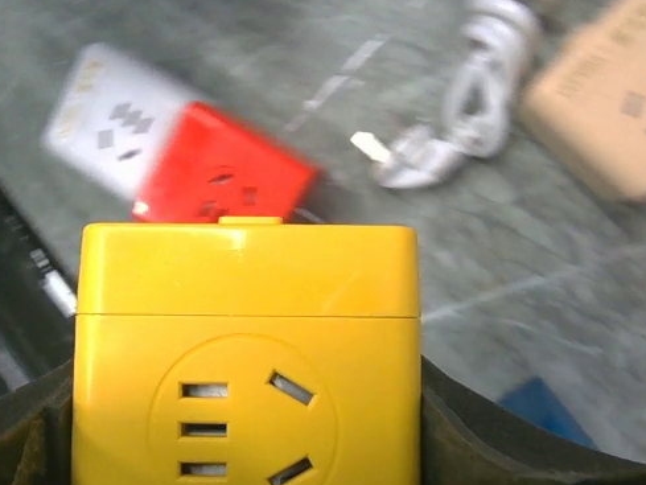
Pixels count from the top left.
object width the white socket near [123, 101]: 2.1 in.
